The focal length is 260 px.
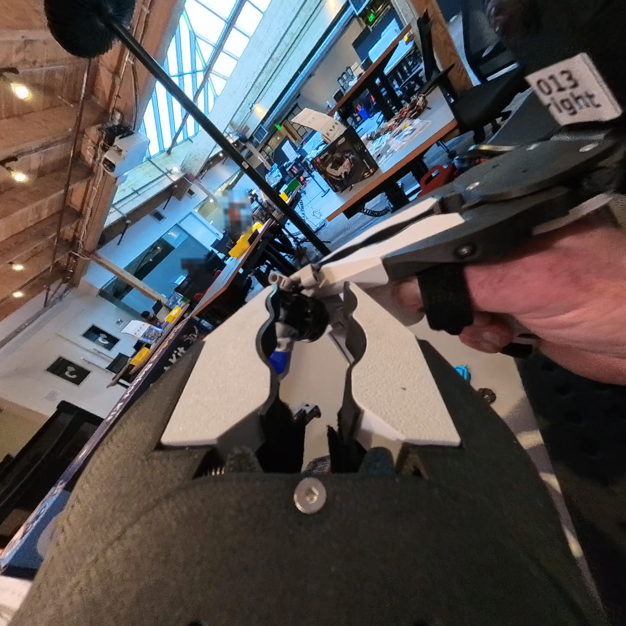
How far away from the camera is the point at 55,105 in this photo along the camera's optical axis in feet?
11.049

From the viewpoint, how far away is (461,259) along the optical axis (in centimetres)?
11.8

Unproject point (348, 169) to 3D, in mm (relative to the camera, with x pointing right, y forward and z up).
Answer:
(205, 1539, 844)

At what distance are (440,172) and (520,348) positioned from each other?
6.604ft

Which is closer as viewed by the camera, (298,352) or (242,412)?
(242,412)

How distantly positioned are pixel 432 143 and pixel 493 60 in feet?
3.336

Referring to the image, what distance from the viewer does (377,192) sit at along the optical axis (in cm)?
144.0

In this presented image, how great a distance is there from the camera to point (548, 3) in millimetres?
92

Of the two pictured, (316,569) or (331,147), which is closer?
(316,569)

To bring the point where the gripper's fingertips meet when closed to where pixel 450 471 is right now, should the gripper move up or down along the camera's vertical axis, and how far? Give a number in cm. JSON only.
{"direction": "down", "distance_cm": 4.9}

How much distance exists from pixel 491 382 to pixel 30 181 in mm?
6076

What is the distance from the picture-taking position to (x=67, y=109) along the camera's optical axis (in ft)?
11.391

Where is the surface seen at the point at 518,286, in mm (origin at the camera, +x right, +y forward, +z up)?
(94, 120, 12)

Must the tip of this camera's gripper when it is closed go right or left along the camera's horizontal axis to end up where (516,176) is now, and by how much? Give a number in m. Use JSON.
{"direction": "right", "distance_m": 0.093}

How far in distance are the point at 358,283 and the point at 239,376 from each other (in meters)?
0.093

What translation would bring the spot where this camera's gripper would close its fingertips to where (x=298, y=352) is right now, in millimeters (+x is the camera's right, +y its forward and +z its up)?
(-31, 423, -101)

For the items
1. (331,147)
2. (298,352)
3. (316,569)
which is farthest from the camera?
(331,147)

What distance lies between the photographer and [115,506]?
5.1 centimetres

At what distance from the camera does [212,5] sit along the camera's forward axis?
4774 mm

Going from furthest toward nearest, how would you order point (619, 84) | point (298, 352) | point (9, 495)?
point (9, 495)
point (298, 352)
point (619, 84)

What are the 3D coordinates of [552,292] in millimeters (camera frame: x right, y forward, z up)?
(105, 116, 9)

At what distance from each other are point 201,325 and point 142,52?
1357 millimetres

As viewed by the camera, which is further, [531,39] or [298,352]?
[298,352]

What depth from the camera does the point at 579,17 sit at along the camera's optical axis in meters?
0.090

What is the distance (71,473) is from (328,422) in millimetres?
304

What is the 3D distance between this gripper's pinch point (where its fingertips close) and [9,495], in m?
1.388

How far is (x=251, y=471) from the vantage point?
0.056 metres
